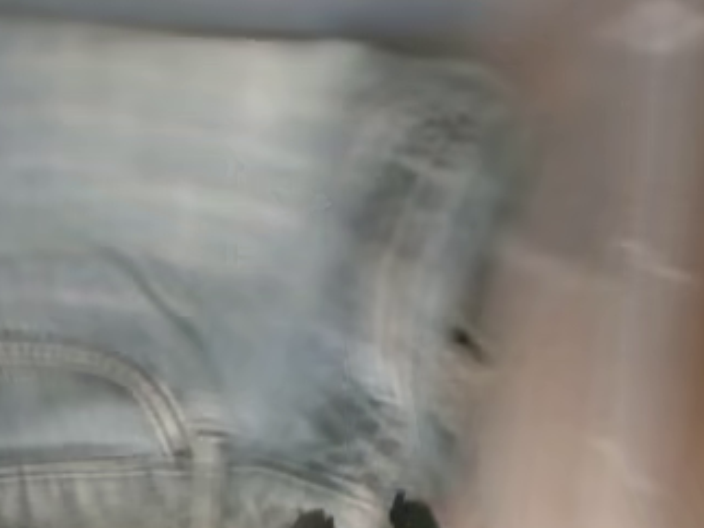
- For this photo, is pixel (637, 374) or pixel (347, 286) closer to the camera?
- pixel (347, 286)
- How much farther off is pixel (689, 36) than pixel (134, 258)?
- 0.039 m
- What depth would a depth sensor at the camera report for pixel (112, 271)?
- 0.261 m
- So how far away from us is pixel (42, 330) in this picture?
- 0.261 m
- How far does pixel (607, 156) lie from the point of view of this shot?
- 0.303 m
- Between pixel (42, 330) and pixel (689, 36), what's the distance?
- 0.287 m
